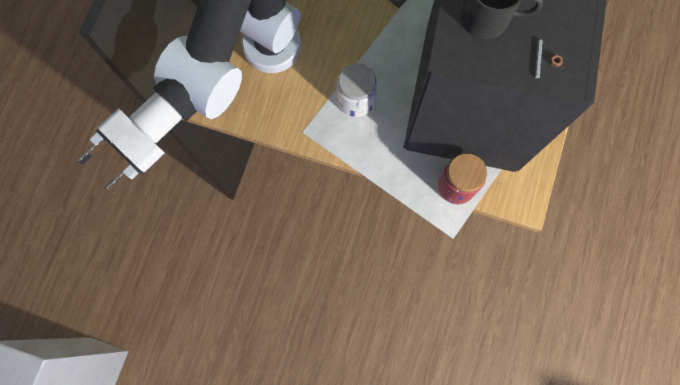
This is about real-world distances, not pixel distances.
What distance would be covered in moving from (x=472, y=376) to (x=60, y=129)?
183.2 cm

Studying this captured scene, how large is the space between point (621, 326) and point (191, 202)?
1.655 m

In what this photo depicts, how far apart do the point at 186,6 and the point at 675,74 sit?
6.489 feet

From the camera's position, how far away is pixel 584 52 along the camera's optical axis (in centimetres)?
92.8

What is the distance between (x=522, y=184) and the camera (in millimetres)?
1298

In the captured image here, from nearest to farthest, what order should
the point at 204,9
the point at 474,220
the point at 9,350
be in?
the point at 204,9, the point at 9,350, the point at 474,220

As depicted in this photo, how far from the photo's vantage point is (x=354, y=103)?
125.4 cm

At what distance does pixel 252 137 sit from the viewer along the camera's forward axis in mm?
1329

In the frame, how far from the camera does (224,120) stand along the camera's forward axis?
133.9cm

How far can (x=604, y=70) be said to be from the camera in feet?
7.732

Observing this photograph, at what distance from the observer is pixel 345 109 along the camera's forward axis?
1.308 meters

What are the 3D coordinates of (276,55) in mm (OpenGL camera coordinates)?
(-145, 311, -1335)

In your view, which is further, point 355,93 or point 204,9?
point 355,93

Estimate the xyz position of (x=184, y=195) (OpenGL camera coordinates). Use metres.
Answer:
(-0.599, -0.011, -2.257)

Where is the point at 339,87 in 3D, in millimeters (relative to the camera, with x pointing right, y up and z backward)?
(-1, 221, -1243)

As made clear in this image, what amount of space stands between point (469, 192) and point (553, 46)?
35.2 centimetres

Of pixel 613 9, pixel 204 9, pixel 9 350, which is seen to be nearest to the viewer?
pixel 204 9

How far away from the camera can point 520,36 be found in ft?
3.068

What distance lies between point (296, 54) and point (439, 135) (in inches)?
15.54

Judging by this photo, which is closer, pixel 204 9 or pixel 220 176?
pixel 204 9

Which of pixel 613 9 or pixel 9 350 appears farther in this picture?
pixel 613 9

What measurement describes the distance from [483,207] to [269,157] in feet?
3.844

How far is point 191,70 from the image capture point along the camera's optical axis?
3.249 ft
